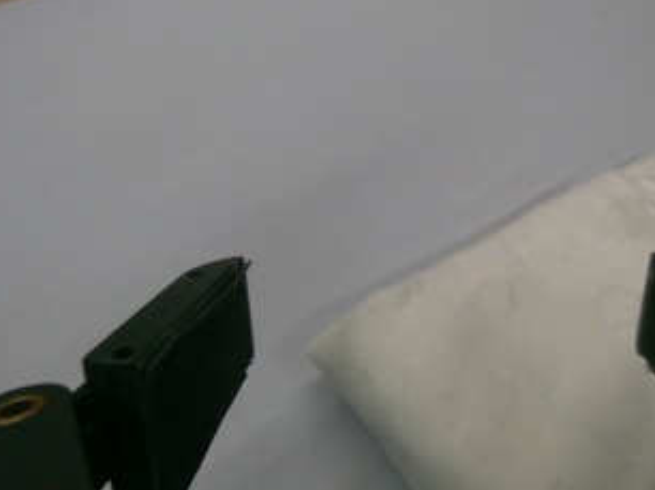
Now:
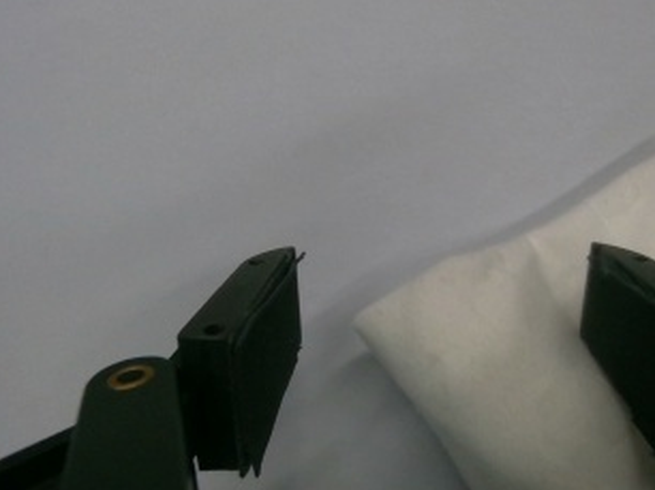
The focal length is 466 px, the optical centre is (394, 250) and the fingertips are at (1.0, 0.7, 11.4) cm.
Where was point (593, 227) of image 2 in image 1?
[506, 253]
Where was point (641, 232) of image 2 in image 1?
[542, 256]
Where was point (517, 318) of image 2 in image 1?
[436, 335]
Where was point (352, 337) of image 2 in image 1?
[306, 363]
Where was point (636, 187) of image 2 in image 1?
[539, 221]
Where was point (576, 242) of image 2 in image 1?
[491, 265]
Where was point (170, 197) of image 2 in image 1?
[153, 256]
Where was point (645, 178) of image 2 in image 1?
[546, 215]
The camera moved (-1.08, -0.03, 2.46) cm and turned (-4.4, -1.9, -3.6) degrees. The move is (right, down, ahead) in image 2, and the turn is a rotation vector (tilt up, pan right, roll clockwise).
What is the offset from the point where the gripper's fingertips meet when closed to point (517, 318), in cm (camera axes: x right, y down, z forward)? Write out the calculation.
Same point in image 1: (436, 335)
Lens distortion: small
With the camera's turn undone = (436, 335) rotated by (4.4, 1.9, 3.6) degrees = (447, 302)
Shift in x = 447 − 517 = -70 px
Pixels from centre = 447 − 394 = 53 px
Depth = (focal length × move right − pixels from centre × move ahead) / shift = (466 × (-1.08) − 53 × 2.46) / (-70) = (-503.28 − 130.38) / (-70) = -633.66 / (-70) = 9.1 cm
Right of the camera = (x − centre x) × depth / focal length = (517 − 394) × 9.1 / 466 = 2.4 cm
Down from the camera = (y − centre y) × depth / focal length = (318 − 250) × 9.1 / 466 = 1.3 cm
Offset = (right, down, depth) − fingertips = (2.4, 1.3, 9.1) − (1.0, 0.7, 11.4) = (1.4, 0.6, -2.3) cm
If I closed now, would that point be between the fingertips? yes
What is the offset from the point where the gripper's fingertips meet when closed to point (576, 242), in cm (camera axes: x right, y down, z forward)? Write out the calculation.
Same point in image 1: (491, 265)
Lens distortion: small
With the camera's turn undone = (491, 265) rotated by (4.4, 1.9, 3.6) degrees = (507, 236)
Shift in x = 507 − 576 = -69 px
Pixels from centre = 507 − 394 = 113 px
Depth = (focal length × move right − pixels from centre × move ahead) / shift = (466 × (-1.08) − 113 × 2.46) / (-69) = (-503.28 − 277.98) / (-69) = -781.26 / (-69) = 11.3 cm
Right of the camera = (x − centre x) × depth / focal length = (576 − 394) × 11.3 / 466 = 4.4 cm
Down from the camera = (y − centre y) × depth / focal length = (242 − 250) × 11.3 / 466 = -0.2 cm
Offset = (right, down, depth) − fingertips = (4.4, -0.2, 11.3) − (1.0, 0.7, 11.4) = (3.4, -0.9, -0.1) cm
If I closed now, would that point be between the fingertips? maybe
